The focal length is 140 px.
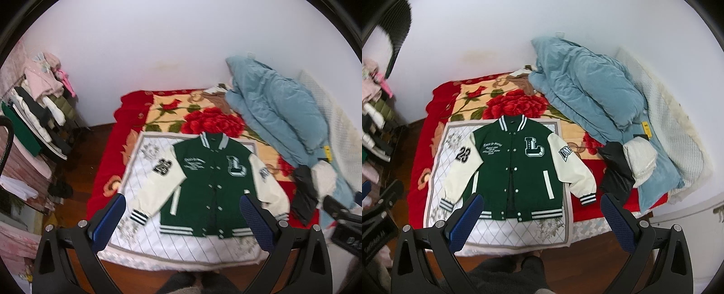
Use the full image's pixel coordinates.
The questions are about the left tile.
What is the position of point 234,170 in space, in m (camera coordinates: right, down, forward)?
(0.294, 0.100, 0.749)

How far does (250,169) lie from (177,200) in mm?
454

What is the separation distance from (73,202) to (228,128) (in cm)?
170.6

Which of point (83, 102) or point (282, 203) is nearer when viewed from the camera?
point (282, 203)

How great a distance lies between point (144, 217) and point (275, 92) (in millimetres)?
1092

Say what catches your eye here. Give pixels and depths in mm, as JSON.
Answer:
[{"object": "green varsity jacket", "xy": [210, 185], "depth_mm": 717}, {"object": "wooden floor", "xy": [91, 154], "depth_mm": 1442}, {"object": "white quilted mat", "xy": [145, 172], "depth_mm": 795}]

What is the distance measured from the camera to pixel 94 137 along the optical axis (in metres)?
1.58

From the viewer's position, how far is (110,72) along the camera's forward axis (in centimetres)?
106.7

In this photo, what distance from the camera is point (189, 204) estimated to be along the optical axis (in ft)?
2.19

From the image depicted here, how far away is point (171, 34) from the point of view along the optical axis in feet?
2.66

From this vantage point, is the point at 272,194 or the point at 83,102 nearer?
the point at 272,194

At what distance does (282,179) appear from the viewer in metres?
0.69

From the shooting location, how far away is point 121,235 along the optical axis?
0.58 m

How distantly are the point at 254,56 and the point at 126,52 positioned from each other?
1.13 meters

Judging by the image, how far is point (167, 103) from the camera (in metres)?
1.12

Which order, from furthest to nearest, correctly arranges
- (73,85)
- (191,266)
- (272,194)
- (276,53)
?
(73,85), (276,53), (272,194), (191,266)

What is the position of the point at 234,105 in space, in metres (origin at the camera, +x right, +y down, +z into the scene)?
(0.396, -0.368, 0.964)

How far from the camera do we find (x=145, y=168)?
31.79 inches
